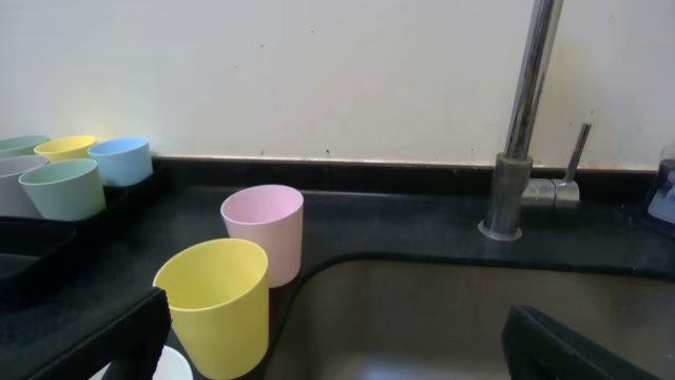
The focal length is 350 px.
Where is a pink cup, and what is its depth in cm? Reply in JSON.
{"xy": [261, 210], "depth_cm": 35.2}
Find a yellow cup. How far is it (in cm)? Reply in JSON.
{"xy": [66, 148], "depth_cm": 50.5}
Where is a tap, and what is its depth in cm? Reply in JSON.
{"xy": [517, 190], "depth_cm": 38.2}
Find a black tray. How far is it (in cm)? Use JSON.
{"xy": [64, 251], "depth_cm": 35.1}
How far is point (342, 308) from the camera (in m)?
0.398
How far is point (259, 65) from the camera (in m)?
0.474
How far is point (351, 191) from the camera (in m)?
0.519
